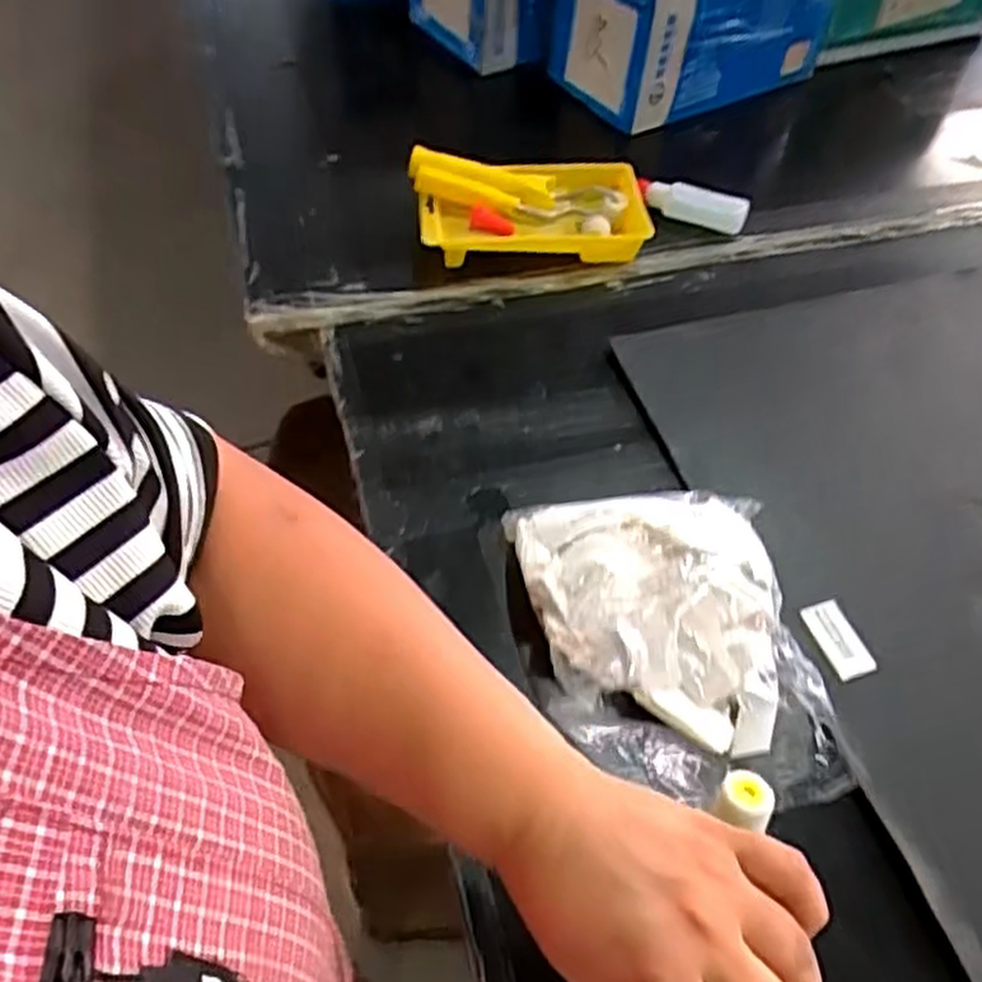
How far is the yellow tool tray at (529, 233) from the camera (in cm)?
71.9
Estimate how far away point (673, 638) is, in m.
0.452
